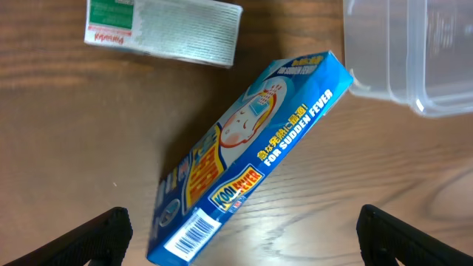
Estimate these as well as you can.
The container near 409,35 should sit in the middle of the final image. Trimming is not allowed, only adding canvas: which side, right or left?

right

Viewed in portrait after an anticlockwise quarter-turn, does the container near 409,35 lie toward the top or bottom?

top

